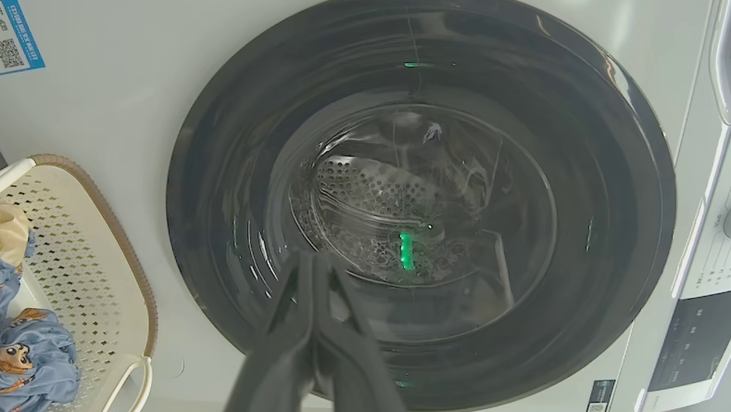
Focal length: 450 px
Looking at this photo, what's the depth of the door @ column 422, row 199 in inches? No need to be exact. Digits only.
20
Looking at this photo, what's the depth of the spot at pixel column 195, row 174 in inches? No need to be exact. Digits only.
17
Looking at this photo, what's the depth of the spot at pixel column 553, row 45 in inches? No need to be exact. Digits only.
14
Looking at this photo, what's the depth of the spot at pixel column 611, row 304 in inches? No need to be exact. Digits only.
19
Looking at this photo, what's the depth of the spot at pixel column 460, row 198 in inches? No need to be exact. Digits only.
20
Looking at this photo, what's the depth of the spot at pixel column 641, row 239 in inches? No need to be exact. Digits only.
17
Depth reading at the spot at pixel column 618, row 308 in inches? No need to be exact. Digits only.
19
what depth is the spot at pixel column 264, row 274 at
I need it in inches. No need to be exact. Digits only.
20
